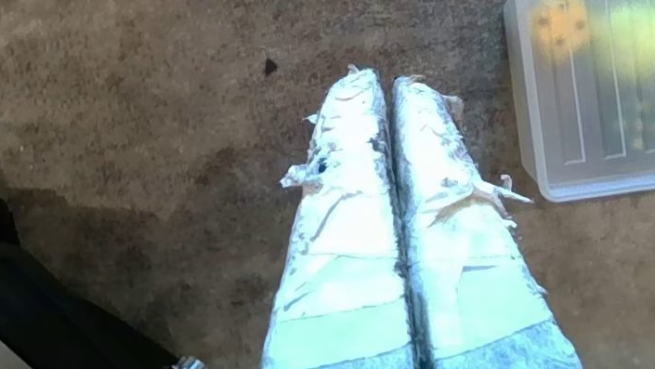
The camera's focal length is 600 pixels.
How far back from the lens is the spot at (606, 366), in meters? Maybe 0.581 m.
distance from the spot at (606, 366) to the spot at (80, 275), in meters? About 0.508 m, straight-line.
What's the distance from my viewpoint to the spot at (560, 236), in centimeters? Roughly 56.2 cm from the viewpoint.
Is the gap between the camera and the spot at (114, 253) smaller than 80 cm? yes
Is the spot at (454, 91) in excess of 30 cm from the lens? yes
